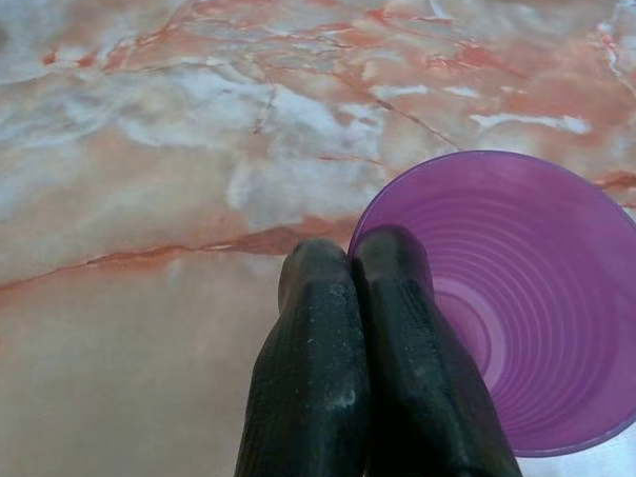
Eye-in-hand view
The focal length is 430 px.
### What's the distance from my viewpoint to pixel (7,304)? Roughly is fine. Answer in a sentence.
Along the camera's viewing axis, pixel (7,304) is 7 inches out.

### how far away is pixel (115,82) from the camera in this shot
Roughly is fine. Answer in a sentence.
The estimated depth of pixel (115,82) from the camera is 10 inches.

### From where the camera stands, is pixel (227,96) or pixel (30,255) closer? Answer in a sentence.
Of pixel (30,255) and pixel (227,96), the one nearer the lens is pixel (30,255).

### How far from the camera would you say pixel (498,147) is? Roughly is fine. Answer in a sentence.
The range from the camera to pixel (498,147) is 10 inches.

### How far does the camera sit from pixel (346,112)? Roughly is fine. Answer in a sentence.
In camera coordinates, pixel (346,112) has a depth of 10 inches.

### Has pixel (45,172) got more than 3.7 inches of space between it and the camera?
yes

